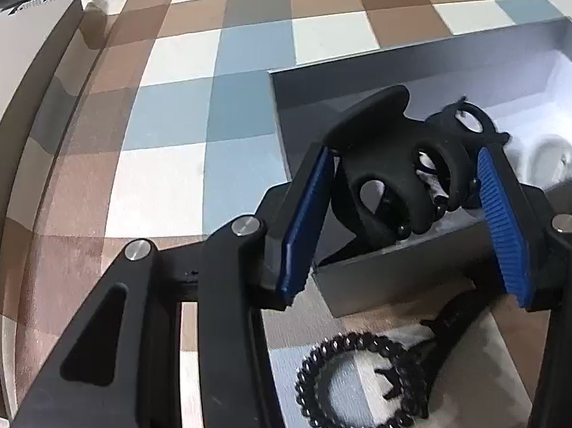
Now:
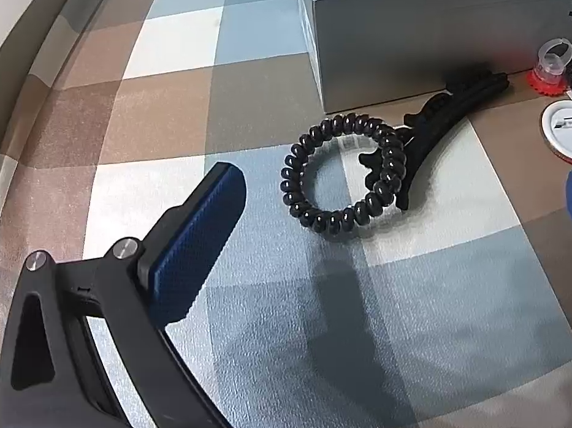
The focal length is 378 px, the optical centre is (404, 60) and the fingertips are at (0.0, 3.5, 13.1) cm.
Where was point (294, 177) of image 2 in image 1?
[308, 391]
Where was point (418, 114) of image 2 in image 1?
[435, 319]
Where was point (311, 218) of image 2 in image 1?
out of view
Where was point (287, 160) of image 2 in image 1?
[299, 374]
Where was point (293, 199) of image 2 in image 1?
[310, 412]
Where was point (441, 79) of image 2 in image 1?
[458, 269]
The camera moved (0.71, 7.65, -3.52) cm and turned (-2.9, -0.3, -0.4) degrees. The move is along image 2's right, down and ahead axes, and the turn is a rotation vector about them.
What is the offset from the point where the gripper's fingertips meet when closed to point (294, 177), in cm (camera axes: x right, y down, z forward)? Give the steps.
Match in image 1: (308, 391)
Lens distortion: too large to triangulate
Estimated depth ≈ 14.2 cm
Right of the camera ≈ -4.4 cm
Down from the camera ≈ 4.7 cm
Offset = (right, down, depth) − fingertips = (-4.4, 4.7, 14.2) − (0.0, 3.5, 13.1) = (-4.4, 1.2, 1.1) cm
Would the fingertips close on that exact spot? maybe
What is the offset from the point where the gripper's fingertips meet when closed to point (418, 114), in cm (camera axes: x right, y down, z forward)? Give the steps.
Match in image 1: (435, 319)
Lens distortion: too large to triangulate
Estimated depth ≈ 17.0 cm
Right of the camera = (x − centre x) × depth ÷ focal length = (418 − 404) × 17.0 ÷ 378 = 0.6 cm
Down from the camera = (y − centre y) × depth ÷ focal length = (114 − 60) × 17.0 ÷ 378 = 2.4 cm
Offset = (right, down, depth) − fingertips = (0.6, 2.4, 17.0) − (0.0, 3.5, 13.1) = (0.6, -1.1, 3.9) cm
Would the fingertips close on that exact spot? no
